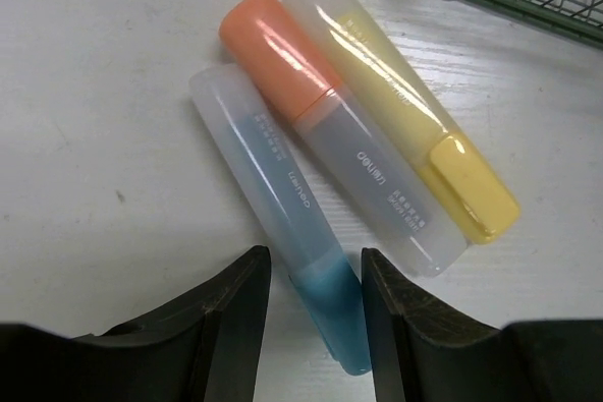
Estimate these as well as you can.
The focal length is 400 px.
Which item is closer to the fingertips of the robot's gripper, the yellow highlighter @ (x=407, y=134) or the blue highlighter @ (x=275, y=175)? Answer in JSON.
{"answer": "blue highlighter"}

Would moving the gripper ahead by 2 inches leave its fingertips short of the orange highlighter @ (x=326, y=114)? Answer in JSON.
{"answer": false}

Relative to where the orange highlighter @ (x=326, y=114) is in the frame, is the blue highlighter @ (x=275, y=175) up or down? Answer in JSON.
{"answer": "down"}

